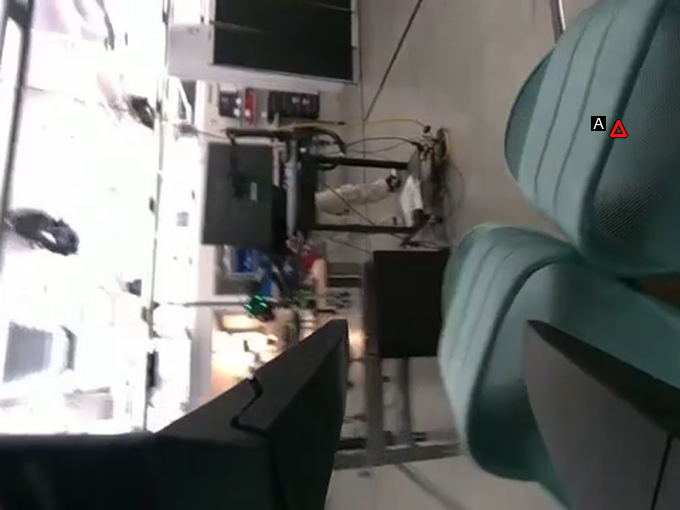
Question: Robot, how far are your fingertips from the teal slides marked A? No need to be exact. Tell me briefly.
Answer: My estimate: 9 centimeters.

